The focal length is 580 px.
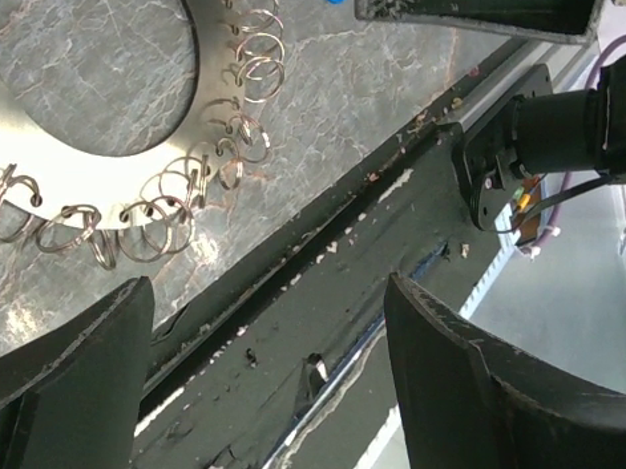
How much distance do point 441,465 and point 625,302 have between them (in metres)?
0.759

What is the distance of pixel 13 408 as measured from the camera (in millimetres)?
69

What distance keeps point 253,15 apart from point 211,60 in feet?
0.122

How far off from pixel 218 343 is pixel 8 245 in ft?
0.333

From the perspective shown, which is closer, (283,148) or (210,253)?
(210,253)

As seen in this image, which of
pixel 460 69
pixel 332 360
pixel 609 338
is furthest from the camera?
pixel 609 338

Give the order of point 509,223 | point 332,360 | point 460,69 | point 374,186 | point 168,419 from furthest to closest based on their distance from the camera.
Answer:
1. point 509,223
2. point 460,69
3. point 374,186
4. point 332,360
5. point 168,419

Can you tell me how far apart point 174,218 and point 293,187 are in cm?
7.5

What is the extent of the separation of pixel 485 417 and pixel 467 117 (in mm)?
380

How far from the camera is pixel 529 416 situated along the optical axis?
0.228 feet

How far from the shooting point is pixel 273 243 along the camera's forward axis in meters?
0.279

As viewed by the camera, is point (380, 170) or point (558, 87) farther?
point (558, 87)

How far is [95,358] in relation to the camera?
9.7 centimetres

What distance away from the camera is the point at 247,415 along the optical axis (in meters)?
0.262

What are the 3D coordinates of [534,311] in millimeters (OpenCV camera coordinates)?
(197, 69, 527)

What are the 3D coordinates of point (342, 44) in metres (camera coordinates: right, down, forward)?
(0.016, -0.106, 0.318)

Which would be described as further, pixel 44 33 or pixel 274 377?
pixel 274 377

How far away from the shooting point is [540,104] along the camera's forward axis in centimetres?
44.7

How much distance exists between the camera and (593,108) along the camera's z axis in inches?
16.50

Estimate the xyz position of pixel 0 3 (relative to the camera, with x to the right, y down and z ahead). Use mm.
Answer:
(-102, -76, 179)

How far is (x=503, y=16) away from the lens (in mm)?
203

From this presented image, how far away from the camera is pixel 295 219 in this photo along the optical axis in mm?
291

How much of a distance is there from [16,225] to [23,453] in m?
0.133
